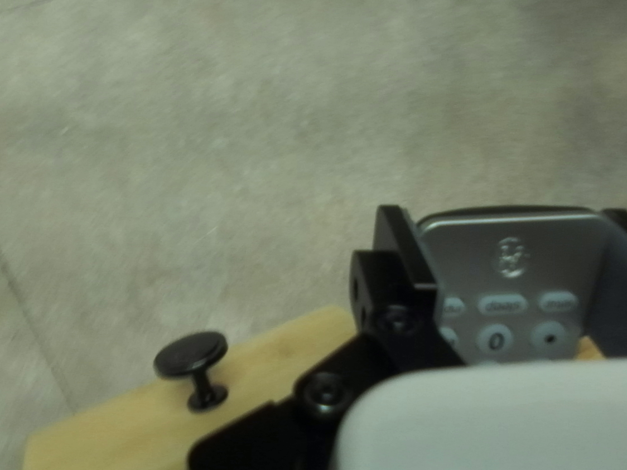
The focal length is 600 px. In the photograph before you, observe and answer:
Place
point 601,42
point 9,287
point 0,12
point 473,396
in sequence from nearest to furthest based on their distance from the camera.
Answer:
point 473,396, point 0,12, point 9,287, point 601,42

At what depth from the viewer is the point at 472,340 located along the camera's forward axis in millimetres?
169

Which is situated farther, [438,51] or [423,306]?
[438,51]

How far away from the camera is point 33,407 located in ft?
1.102

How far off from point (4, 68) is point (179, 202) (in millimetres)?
116

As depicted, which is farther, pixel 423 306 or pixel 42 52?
pixel 42 52

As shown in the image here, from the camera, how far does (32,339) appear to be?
1.071ft

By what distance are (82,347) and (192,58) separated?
0.179 m

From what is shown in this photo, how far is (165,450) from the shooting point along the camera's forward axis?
221 millimetres

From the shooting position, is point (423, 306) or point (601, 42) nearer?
point (423, 306)

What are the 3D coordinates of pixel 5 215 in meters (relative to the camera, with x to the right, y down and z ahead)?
(-0.165, -0.010, 0.306)

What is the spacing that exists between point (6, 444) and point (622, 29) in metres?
0.491

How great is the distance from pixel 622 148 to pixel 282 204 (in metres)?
0.271

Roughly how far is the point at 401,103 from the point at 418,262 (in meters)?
0.273

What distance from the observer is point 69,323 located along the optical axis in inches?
13.13

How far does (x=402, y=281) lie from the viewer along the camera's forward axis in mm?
128

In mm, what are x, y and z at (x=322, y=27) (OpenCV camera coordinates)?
(5, -123, 355)

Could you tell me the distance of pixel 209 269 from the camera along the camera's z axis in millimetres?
360

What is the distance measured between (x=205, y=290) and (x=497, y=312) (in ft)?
0.751

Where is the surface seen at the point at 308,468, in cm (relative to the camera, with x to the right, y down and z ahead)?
(-0.1, 3.9, 10.0)

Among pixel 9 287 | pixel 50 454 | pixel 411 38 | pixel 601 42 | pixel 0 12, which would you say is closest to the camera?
pixel 50 454

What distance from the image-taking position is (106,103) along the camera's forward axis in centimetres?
31.4

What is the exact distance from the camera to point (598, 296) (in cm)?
15.7
